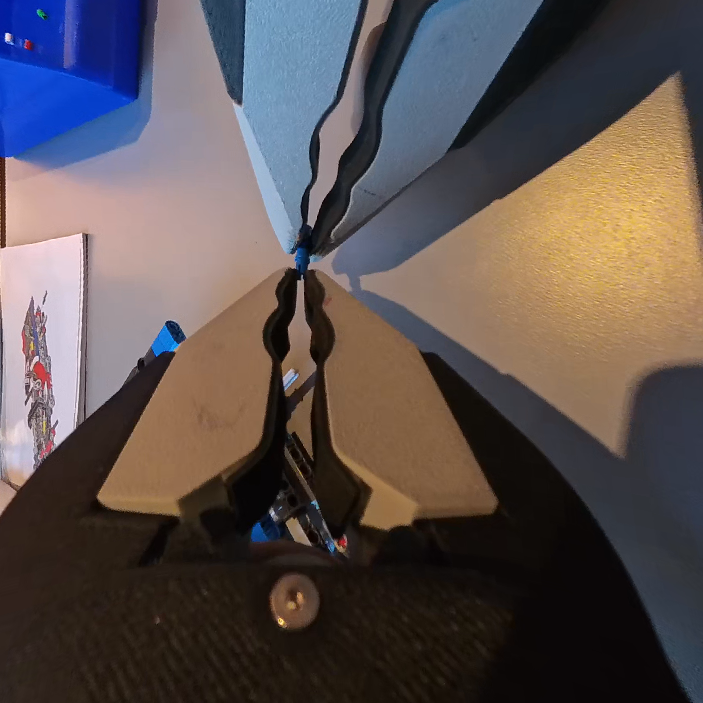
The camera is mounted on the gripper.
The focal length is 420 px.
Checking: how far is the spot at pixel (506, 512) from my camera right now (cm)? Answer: 7.0cm.
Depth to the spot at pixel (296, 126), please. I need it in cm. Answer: 10.4cm.
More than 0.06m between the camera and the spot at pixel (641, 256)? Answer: Yes.
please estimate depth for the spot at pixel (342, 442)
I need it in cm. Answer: 7.7cm.
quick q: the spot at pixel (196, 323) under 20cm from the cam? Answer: No.
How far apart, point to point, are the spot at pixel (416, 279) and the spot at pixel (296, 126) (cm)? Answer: 8.0cm.
